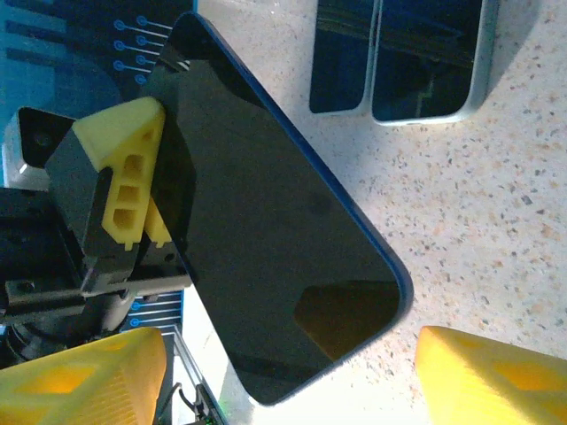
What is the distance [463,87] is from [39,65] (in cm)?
71.5

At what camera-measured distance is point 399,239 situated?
0.219 metres

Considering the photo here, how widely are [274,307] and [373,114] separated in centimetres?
16.4

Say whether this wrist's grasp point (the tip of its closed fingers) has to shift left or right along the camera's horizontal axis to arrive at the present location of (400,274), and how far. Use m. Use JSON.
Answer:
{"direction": "right", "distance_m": 0.025}

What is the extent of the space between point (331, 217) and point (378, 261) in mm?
17

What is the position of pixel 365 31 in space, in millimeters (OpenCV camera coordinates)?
(54, -124, 232)

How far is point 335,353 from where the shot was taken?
0.092m

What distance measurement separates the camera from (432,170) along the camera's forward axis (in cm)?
19.8

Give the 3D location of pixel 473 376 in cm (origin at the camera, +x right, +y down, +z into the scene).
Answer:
(3.7, 3.1, 6.7)

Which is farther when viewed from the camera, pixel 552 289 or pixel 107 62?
pixel 107 62

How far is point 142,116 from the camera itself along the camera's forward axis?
149 mm

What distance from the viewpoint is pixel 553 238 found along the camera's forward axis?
0.476 ft

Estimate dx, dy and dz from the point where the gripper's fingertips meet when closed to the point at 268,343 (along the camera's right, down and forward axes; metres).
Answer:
(-0.006, 0.005, 0.016)

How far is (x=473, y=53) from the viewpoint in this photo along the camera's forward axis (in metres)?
0.166

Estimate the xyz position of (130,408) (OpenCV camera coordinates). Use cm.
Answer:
(-3.4, 4.3, 7.6)

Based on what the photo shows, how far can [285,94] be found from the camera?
349 millimetres

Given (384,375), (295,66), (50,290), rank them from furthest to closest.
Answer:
1. (295,66)
2. (384,375)
3. (50,290)

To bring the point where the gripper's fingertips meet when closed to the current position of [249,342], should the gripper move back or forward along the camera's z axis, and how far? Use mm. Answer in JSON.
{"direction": "forward", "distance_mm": 22}

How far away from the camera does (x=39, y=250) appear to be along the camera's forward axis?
6.16 inches

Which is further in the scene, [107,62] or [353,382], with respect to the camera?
[107,62]

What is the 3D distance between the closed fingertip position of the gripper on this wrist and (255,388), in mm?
32

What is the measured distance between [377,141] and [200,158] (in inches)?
5.67

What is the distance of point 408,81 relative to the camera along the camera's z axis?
0.659 feet

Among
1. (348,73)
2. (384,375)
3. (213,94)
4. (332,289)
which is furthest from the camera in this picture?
(348,73)

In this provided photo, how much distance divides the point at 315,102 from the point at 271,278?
21.2cm

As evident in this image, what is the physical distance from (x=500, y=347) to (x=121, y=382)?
0.082 meters
